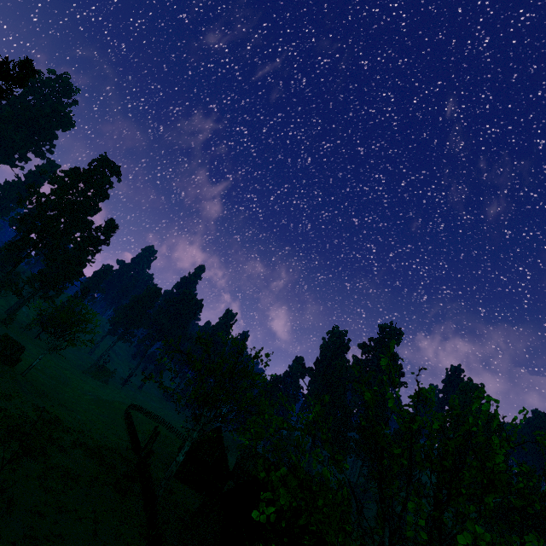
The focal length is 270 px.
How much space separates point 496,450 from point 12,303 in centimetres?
10939

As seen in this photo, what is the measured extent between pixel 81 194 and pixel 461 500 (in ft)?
262

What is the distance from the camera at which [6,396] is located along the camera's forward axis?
2567 centimetres

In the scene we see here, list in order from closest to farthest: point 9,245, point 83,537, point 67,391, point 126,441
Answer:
point 83,537 → point 126,441 → point 67,391 → point 9,245

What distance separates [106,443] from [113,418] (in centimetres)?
1406

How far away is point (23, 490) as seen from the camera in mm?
17688

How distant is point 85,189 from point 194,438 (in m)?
65.8

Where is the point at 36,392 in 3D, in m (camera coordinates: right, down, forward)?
(-27.45, 13.80, 31.66)

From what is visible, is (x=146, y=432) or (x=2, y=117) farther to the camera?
(x=2, y=117)

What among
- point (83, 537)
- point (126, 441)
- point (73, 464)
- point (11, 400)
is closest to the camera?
point (83, 537)

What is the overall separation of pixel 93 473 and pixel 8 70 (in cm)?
4237

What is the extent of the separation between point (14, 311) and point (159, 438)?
42493mm

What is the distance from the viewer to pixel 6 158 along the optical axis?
77.6 m

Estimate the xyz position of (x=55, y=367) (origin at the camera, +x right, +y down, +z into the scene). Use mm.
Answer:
(-43265, 18712, 54188)

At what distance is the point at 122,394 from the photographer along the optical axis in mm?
71125

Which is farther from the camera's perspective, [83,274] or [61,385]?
[83,274]

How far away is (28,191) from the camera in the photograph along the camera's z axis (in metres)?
60.4

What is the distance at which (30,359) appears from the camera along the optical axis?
46344 millimetres

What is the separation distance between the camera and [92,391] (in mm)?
54094

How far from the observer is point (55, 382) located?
149 ft

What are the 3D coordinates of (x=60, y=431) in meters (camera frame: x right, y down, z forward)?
(-20.76, 15.50, 26.73)

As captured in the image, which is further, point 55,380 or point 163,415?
point 163,415

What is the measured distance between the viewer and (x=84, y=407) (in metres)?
40.0
